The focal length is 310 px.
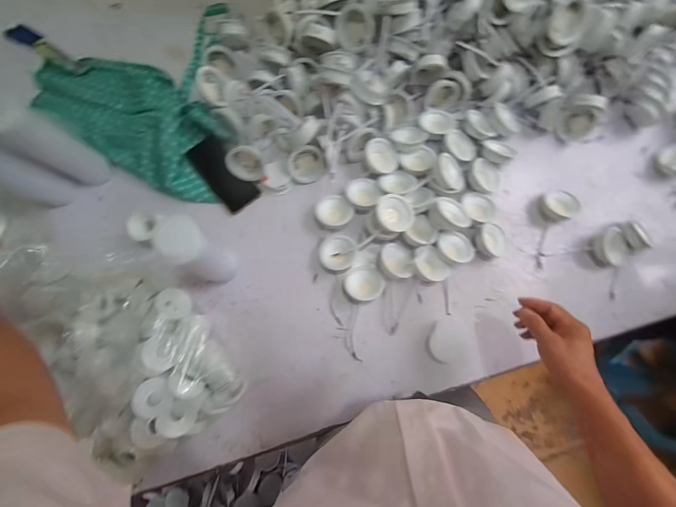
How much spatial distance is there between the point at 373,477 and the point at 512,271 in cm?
46.8

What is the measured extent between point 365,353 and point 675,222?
0.68 meters

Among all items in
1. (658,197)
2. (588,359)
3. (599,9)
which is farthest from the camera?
(658,197)

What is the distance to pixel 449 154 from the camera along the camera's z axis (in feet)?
2.00

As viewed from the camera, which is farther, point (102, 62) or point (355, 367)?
point (102, 62)

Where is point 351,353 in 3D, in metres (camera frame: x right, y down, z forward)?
(0.025, 0.186, 0.582)

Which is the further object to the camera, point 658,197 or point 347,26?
point 658,197

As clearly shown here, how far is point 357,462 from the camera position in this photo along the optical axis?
339mm

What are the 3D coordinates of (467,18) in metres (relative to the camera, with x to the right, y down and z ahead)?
(0.235, -0.425, 0.565)

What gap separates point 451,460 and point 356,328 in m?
0.31

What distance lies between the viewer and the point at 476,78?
0.62 metres

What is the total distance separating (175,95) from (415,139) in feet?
1.61

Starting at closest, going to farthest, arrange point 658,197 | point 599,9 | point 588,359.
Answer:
point 588,359
point 599,9
point 658,197

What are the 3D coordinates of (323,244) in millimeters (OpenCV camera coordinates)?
(-27, -18, 599)

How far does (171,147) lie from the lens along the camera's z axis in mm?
604

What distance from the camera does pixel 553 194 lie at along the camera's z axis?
610mm

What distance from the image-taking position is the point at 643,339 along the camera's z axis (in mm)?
1036

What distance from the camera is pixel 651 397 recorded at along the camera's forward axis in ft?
3.44

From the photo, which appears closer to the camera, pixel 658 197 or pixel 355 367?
pixel 355 367

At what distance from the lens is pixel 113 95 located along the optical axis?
654 millimetres

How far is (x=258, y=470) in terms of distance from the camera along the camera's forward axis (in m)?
0.88

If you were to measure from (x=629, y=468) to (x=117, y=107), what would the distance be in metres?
1.00

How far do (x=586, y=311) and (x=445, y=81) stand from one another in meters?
0.53
